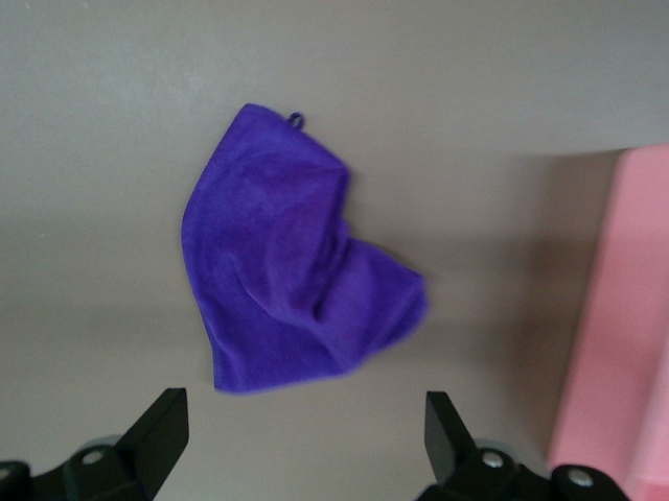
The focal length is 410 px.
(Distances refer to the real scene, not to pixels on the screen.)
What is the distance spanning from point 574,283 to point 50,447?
0.494 m

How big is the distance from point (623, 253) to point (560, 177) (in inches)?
2.87

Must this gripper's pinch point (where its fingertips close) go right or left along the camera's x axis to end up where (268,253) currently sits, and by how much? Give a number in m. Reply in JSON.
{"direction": "left", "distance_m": 0.042}

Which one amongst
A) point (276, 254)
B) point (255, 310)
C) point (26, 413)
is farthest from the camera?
point (26, 413)

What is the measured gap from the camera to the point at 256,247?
1.058 ft

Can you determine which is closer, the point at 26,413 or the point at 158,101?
the point at 158,101

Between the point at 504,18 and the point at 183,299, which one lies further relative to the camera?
the point at 183,299

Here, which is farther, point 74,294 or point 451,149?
point 74,294

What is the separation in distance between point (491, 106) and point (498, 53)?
1.49 inches

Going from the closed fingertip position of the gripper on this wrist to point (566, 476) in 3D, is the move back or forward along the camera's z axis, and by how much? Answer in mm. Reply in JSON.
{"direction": "back", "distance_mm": 68}

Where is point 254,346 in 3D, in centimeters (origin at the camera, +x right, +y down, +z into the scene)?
(-6.9, 7.8, 33.7)

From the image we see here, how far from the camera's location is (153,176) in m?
0.319

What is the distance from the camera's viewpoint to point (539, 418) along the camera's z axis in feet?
1.205

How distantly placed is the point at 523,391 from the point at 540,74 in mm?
267

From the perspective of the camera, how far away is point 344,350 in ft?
1.010

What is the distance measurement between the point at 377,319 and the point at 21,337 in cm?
31.0

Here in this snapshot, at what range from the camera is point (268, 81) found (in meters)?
0.304

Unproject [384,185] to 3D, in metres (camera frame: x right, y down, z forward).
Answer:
(0.037, -0.053, 0.321)

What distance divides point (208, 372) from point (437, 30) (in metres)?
0.335

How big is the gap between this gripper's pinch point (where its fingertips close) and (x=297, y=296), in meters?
0.118

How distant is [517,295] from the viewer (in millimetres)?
341

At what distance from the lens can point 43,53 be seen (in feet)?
0.980

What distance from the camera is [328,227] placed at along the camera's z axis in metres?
0.295

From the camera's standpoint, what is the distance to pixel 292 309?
0.276 metres

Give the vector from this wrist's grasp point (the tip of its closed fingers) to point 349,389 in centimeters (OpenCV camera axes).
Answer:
(2.2, 6.4, 19.8)

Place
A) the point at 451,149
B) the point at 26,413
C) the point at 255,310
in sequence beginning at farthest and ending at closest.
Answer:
the point at 26,413
the point at 255,310
the point at 451,149

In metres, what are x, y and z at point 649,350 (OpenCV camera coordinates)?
(0.205, 0.065, 0.263)
